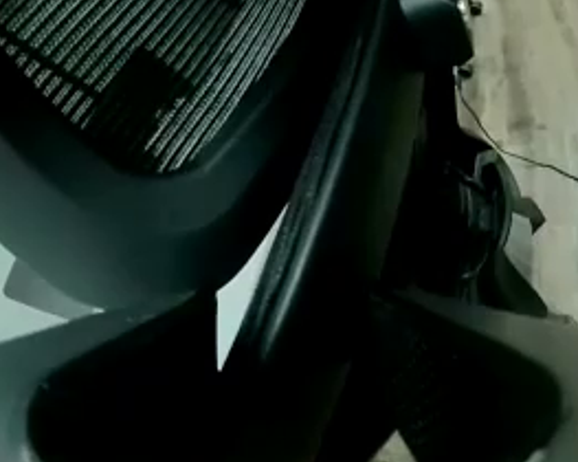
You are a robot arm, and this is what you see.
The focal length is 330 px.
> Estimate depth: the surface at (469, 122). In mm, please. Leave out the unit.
1087
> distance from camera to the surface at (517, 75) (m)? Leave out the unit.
0.981
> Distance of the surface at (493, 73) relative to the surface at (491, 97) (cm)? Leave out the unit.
11.4
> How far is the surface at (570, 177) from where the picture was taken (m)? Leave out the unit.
0.811
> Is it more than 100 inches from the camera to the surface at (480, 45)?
no
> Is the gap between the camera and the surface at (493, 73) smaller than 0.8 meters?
no
